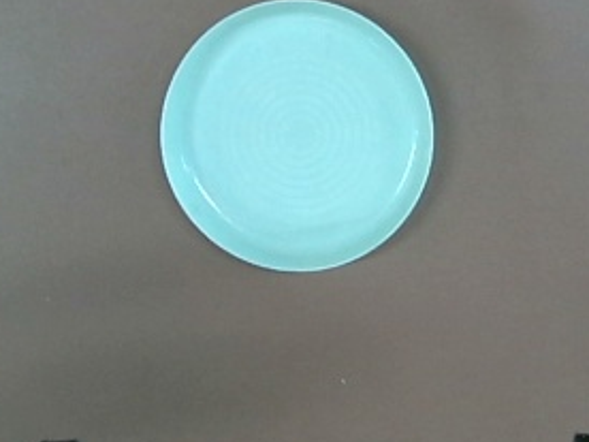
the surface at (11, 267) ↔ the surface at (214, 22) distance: 22.9 centimetres
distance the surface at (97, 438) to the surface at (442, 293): 27.3 centimetres
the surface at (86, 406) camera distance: 63.3 centimetres
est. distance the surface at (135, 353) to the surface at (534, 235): 29.7 centimetres
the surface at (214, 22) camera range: 56.9 centimetres
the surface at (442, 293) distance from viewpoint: 58.3 centimetres
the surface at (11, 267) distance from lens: 62.1 centimetres
